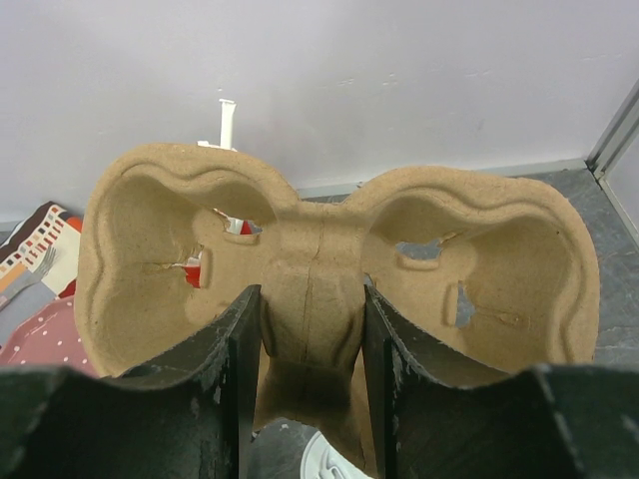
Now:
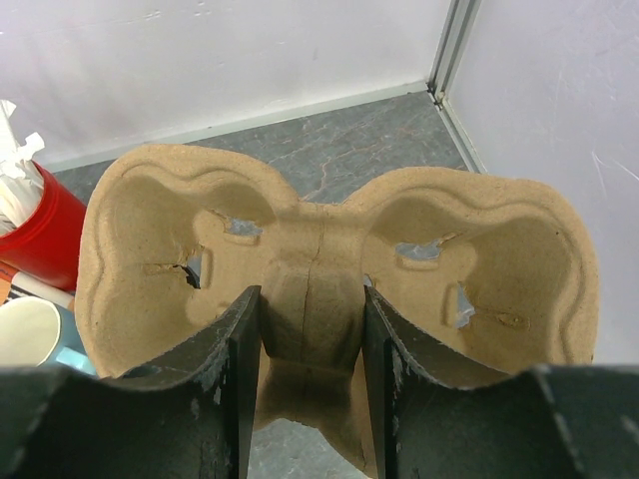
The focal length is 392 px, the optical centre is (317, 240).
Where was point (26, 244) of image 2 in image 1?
hidden
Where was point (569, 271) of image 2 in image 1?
moved
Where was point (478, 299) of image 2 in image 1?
moved
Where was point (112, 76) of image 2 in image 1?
[292, 130]
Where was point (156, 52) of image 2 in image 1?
[337, 113]
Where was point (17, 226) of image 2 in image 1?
hidden
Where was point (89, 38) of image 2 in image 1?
[286, 97]
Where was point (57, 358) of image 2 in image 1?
hidden
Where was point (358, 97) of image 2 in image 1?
[512, 169]
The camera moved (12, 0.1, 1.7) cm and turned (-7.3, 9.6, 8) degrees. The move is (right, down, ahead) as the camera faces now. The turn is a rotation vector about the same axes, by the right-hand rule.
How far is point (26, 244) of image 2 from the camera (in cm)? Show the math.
In image 1: hidden, so can't triangulate
Depth ≈ 39.9 cm
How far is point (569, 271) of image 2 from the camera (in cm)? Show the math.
In image 1: it moved, so can't triangulate
Depth ≈ 13.7 cm
